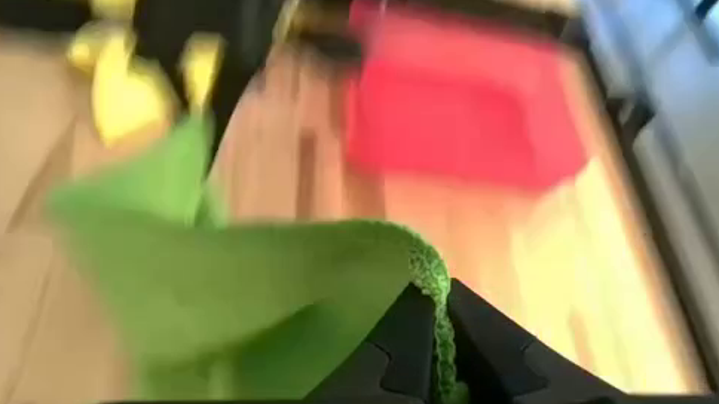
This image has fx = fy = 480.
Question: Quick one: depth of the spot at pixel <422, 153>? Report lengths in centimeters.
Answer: The distance from the camera to the spot at pixel <422, 153> is 51.3cm.

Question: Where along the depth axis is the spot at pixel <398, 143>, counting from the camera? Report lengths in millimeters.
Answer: Looking through the camera, the spot at pixel <398, 143> is about 512mm away.

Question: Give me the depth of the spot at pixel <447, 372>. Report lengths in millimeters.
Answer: From the lens, the spot at pixel <447, 372> is about 85mm away.

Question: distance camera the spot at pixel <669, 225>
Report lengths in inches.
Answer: Looking through the camera, the spot at pixel <669, 225> is about 22.1in away.

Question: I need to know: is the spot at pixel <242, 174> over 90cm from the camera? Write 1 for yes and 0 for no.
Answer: 0

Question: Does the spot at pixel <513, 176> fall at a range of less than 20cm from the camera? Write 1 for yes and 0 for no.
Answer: 0

